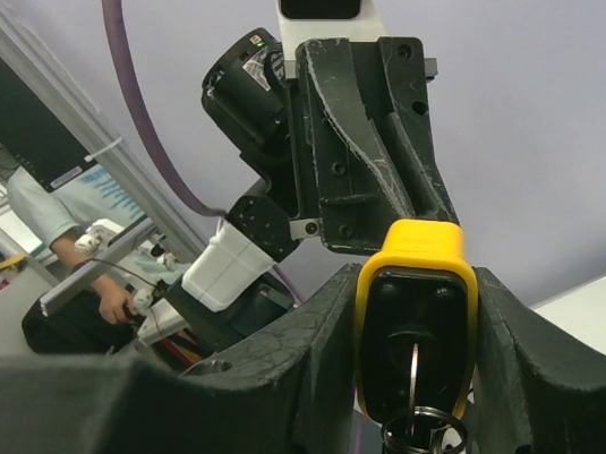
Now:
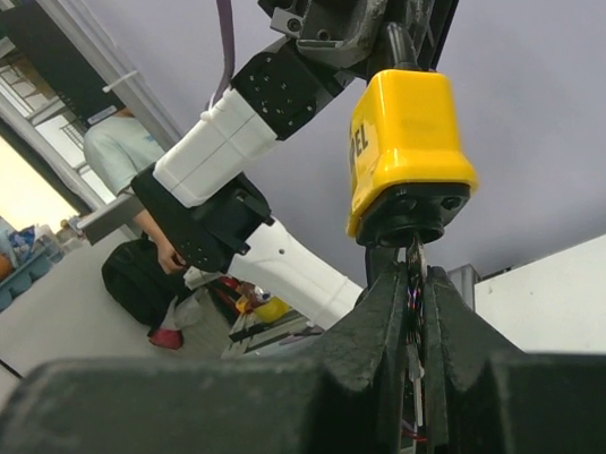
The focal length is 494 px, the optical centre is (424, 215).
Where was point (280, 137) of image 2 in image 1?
moved
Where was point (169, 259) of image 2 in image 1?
[117, 309]
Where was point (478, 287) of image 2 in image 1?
hidden
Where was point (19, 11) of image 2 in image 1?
out of view
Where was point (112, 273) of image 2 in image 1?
[35, 326]
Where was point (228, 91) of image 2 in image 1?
moved
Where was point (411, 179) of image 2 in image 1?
moved
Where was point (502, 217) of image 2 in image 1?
[497, 268]
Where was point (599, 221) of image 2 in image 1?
[588, 267]
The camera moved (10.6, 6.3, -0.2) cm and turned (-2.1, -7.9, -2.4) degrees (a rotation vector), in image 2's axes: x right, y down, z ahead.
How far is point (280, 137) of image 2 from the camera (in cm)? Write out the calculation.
Same point in image 1: it moved, so can't triangulate
Depth by eye ≈ 38.5 cm
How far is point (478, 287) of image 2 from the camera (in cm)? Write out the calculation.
Same point in image 1: hidden, so can't triangulate
Depth by eye ≈ 81.5 cm
